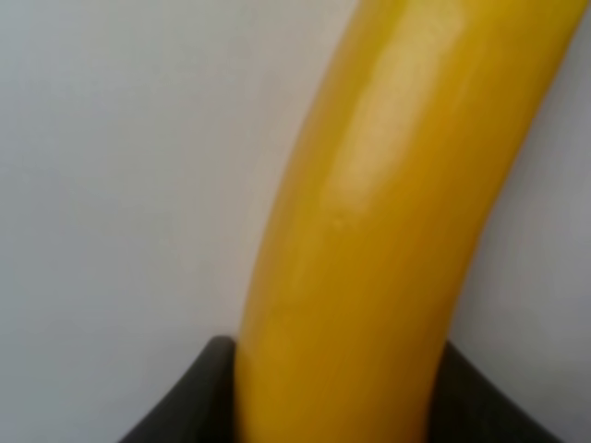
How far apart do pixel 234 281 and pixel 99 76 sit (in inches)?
2.07

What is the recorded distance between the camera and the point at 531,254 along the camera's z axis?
0.14 m

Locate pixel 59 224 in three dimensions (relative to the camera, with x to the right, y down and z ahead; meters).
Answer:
(-0.052, 0.000, 0.121)

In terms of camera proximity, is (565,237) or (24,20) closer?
(24,20)

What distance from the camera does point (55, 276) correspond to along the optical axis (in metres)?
0.12

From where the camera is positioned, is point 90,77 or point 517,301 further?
point 517,301

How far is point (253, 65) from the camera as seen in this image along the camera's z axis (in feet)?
0.40

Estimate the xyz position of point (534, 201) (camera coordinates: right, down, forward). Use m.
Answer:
(0.057, -0.006, 0.138)

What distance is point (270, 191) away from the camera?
127mm

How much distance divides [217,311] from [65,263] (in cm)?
3.5

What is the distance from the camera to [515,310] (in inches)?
5.62

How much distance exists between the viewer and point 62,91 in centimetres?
11.6

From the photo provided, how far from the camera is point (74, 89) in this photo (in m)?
0.12

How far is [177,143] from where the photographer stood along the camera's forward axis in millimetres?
122

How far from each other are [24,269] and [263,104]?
0.06 meters
